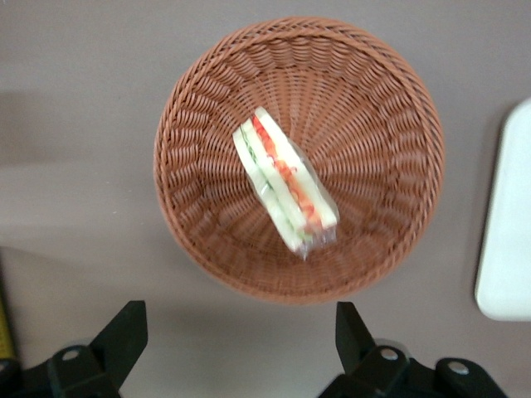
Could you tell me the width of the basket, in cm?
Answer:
28.7
